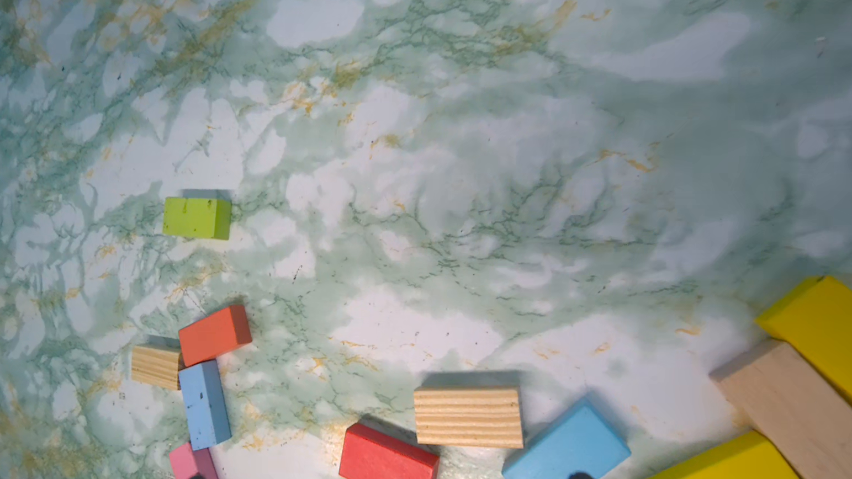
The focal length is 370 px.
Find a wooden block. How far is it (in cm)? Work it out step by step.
Position in the image: (461, 418)
Endpoints: (416, 417), (520, 417)
Apparent size = 520 - 416 = 104 px
Actual size ≈ 5.6 cm
Distance = focal length * actual size / apparent size = 370 * 5.6 / 104 = 19.9 cm
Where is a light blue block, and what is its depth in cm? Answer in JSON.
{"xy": [579, 445], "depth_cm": 18.3}
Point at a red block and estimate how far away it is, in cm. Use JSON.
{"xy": [387, 466], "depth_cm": 22.0}
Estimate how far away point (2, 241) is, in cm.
43.5
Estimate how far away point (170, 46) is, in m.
0.328
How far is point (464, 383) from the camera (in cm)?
21.9
